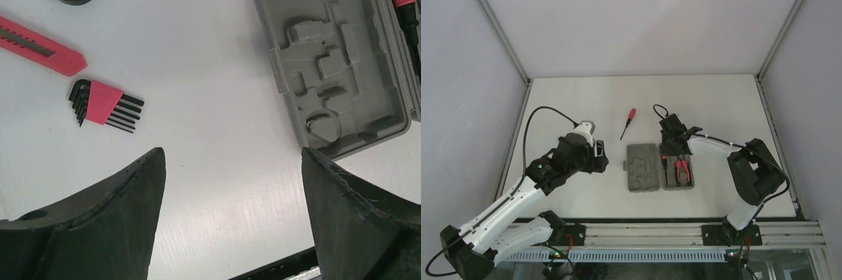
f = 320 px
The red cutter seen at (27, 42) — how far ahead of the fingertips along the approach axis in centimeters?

13.3

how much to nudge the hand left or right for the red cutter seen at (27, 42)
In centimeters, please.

left 17.1

